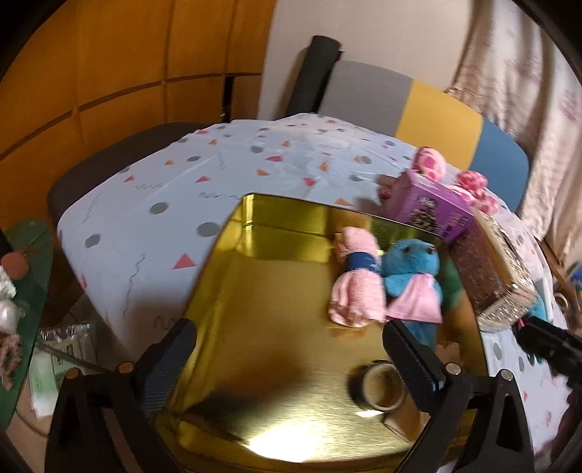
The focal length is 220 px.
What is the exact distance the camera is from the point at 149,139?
514 millimetres

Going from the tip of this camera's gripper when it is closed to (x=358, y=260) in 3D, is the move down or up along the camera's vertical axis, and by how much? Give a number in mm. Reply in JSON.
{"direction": "up", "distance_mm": 28}

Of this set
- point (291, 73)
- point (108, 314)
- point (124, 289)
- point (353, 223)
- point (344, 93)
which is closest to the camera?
point (108, 314)

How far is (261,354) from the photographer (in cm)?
18.8

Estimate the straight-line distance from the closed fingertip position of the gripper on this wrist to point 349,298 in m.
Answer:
0.092

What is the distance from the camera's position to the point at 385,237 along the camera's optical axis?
288 mm

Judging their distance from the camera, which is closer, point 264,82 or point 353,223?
point 353,223

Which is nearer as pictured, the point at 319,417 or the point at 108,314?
the point at 319,417

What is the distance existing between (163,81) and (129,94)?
0.542 ft

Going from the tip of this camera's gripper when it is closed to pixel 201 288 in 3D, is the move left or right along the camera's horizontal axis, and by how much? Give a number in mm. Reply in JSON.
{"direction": "left", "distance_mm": 74}

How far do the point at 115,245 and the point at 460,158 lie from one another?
3.909 ft

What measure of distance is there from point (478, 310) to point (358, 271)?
188mm

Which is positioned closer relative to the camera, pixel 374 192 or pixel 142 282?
pixel 142 282

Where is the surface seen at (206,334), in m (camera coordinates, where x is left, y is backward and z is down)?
(0.077, -0.189, 0.075)

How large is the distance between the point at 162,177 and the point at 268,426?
433 millimetres

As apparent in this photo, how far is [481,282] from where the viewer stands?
217 mm

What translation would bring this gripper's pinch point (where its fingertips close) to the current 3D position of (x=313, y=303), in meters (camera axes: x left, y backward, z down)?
(-0.026, -0.104, 0.018)

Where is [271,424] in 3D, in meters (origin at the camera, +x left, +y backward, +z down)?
(0.015, -0.144, 0.140)

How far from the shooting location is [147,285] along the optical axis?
8.36 inches

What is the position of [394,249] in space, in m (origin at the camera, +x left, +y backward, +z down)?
(-0.128, -0.252, -0.006)

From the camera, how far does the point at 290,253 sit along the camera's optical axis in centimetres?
27.7

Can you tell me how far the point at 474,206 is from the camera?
11.27 inches

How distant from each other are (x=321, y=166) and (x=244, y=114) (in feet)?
3.448

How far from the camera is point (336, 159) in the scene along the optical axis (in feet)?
1.608

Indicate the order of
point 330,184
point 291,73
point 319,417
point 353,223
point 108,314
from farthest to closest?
point 291,73 → point 330,184 → point 353,223 → point 108,314 → point 319,417

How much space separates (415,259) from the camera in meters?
0.220

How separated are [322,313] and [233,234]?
0.131 meters
